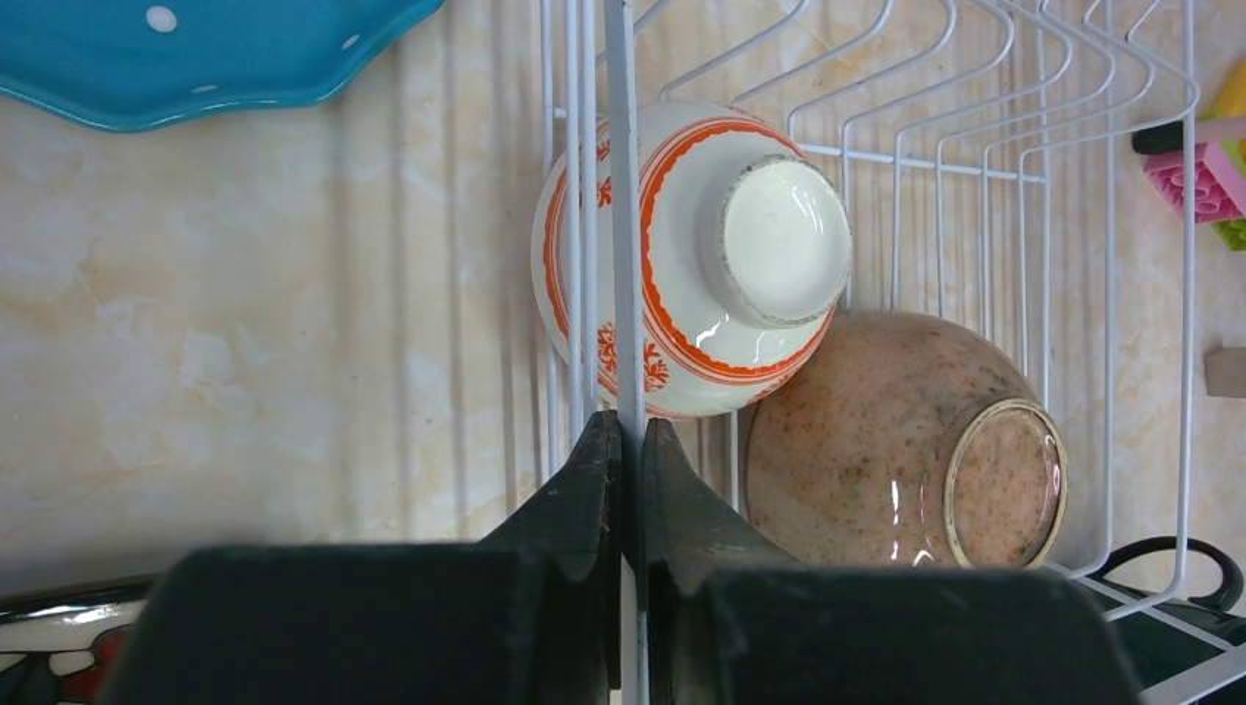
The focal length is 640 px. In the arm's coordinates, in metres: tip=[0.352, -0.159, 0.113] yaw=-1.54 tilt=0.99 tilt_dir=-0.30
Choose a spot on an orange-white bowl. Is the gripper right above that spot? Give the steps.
Orange-white bowl: at (707, 250)
Spot straight below the gripper: (519, 415)
Error right in the image: about 0.026 m
Error up in the image: about 0.048 m
Image right, in the arm's axes = (cos(yaw), sin(yaw)) = (cos(-1.54), sin(-1.54)) = (0.031, -1.000)
Image up, in the arm's axes = (-sin(yaw), cos(yaw)) = (1.000, 0.031)
Move = error right * image right + error up * image up = 0.026 * (0.031, -1.000) + 0.048 * (1.000, 0.031) = (0.049, -0.025) m
Goal = tip + move = (0.352, -0.159) + (0.049, -0.025) = (0.401, -0.184) m
Distance to move = sqrt(0.049^2 + (-0.025)^2) = 0.055 m
Lined up (within 0.02 m)? 0.055 >= 0.02, so no
